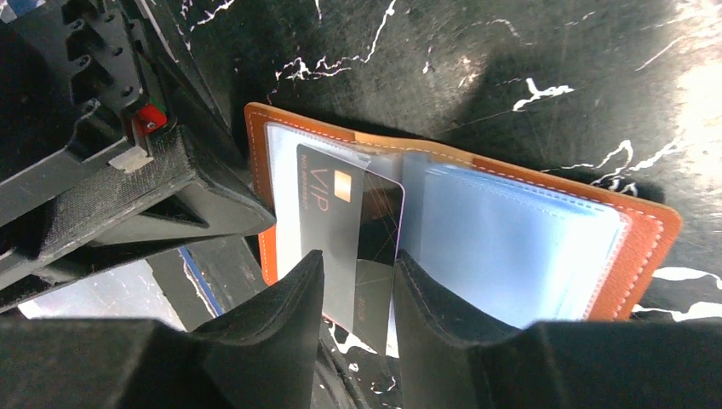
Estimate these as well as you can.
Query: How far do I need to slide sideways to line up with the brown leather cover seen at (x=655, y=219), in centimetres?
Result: 8.6 cm to the right
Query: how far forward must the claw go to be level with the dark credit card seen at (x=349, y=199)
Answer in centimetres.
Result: 1.7 cm
